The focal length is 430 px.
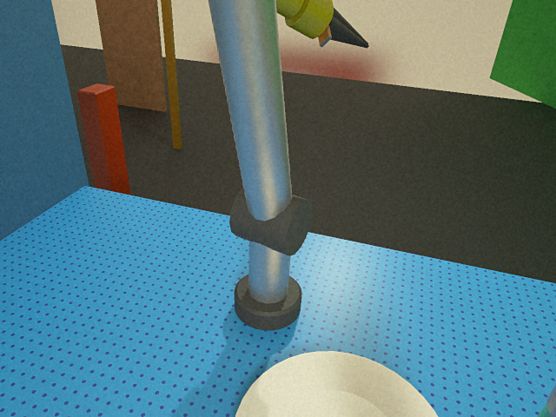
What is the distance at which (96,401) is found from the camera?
49.1 cm

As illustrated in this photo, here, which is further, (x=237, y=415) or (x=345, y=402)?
(x=345, y=402)

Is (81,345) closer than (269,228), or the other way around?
(269,228)

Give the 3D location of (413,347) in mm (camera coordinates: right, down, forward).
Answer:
(185, 190, 583)

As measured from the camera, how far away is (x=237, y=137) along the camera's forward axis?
445mm

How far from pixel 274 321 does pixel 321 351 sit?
0.076m

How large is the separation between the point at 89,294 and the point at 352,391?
40.5 centimetres

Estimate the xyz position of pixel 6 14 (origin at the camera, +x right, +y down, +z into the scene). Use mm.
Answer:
(-430, -308, 674)

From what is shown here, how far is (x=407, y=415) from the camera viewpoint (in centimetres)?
48.3

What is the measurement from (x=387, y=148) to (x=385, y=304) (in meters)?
2.335

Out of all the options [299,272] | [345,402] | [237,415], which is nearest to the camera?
[237,415]

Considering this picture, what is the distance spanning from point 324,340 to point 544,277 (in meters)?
1.541

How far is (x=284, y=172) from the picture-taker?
479 mm

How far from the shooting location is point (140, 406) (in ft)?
1.603

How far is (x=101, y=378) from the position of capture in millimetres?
518

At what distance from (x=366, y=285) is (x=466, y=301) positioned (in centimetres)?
15.5

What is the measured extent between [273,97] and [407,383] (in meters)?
0.372

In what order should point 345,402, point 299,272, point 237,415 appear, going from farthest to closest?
point 299,272 > point 345,402 > point 237,415

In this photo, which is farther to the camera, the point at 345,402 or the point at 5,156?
the point at 5,156

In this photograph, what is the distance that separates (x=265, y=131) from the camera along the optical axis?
0.428 m

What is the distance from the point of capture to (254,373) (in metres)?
0.534

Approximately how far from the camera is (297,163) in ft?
8.426

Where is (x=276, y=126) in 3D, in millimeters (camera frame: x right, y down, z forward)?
(-1, -83, 431)
